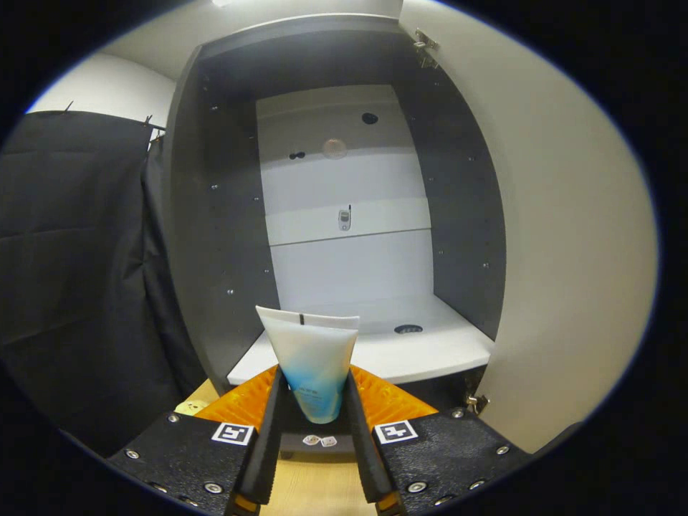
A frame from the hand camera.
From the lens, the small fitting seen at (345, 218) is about 0.250 metres away.
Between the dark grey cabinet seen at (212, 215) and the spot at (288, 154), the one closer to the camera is the dark grey cabinet seen at (212, 215).
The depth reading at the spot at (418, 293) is 0.261 metres.
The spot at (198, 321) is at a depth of 0.110 metres.
